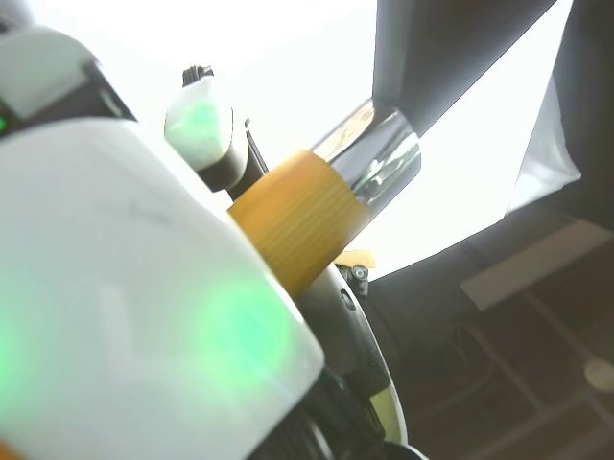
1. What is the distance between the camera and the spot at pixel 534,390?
around 1.63 meters
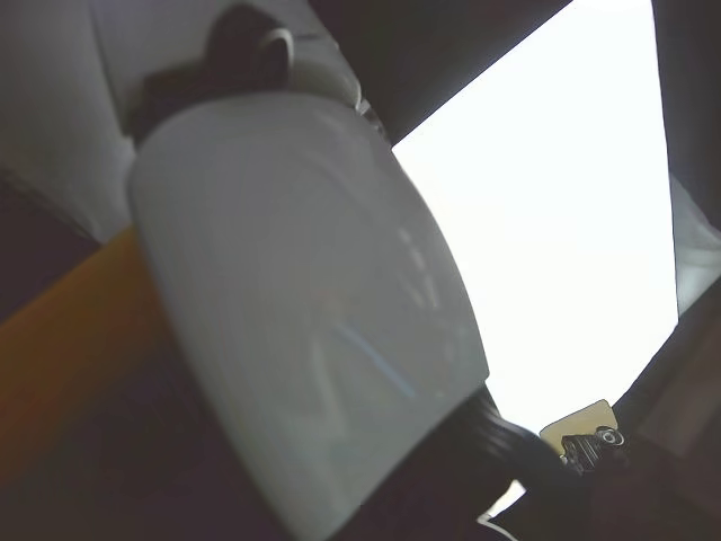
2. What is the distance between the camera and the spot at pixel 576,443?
around 0.31 meters
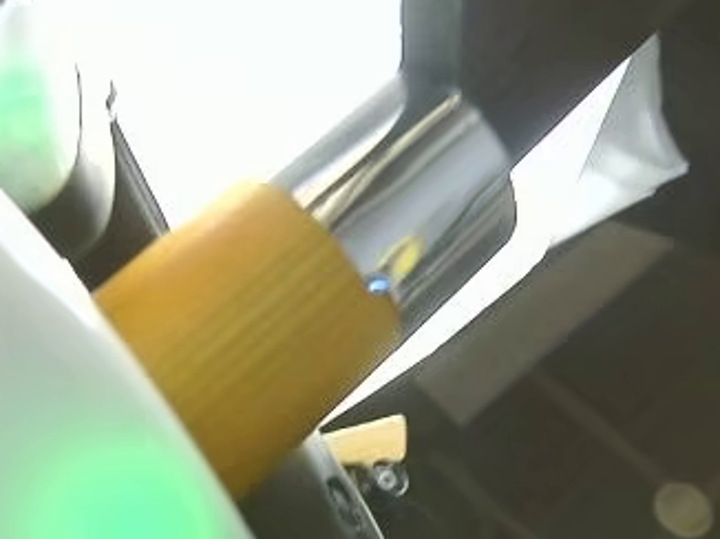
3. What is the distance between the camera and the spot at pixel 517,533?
around 1.94 meters
